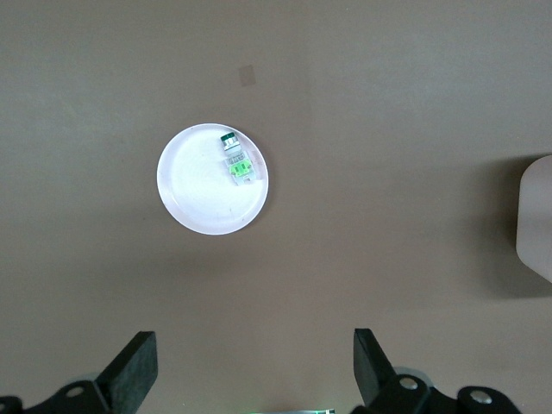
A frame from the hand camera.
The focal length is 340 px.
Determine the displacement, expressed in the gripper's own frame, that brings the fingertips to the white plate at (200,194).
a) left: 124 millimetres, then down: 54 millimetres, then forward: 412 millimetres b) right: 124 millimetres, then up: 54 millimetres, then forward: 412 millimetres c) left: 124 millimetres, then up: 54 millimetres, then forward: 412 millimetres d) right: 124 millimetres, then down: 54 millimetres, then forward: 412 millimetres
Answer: c
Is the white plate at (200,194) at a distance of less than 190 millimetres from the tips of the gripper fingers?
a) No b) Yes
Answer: a
